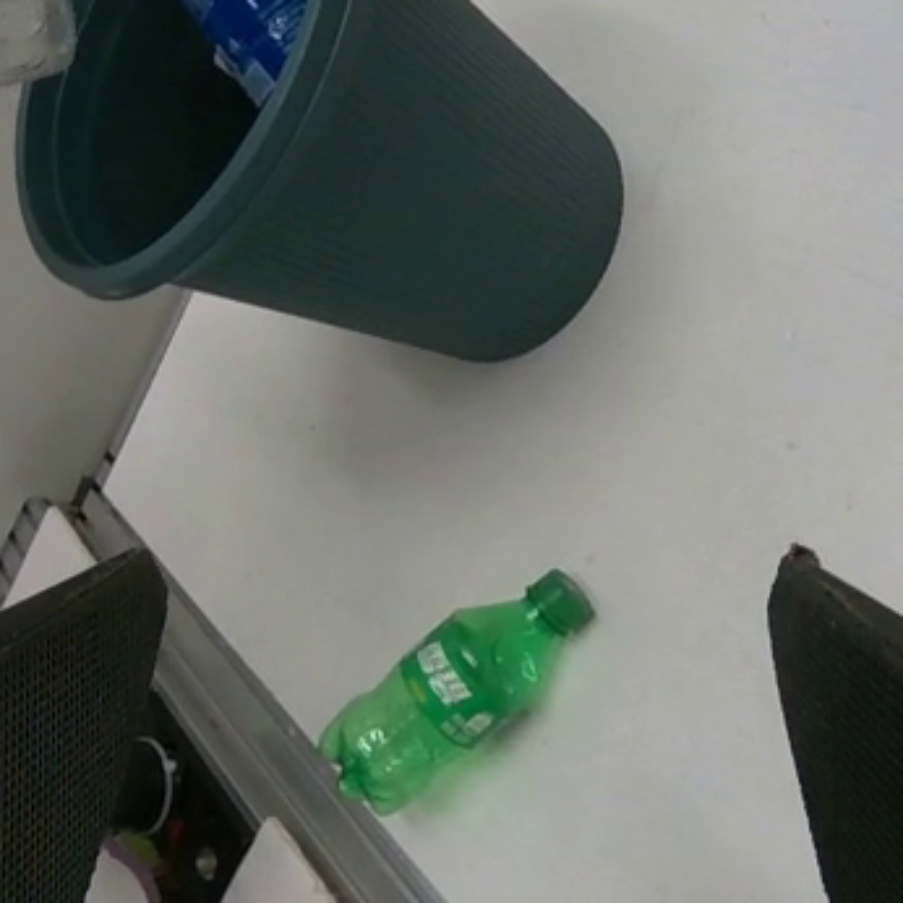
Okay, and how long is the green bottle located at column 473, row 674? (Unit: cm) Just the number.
16.5
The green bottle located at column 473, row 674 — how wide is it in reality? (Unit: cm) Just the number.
5.7
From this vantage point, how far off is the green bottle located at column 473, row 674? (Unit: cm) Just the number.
51.3
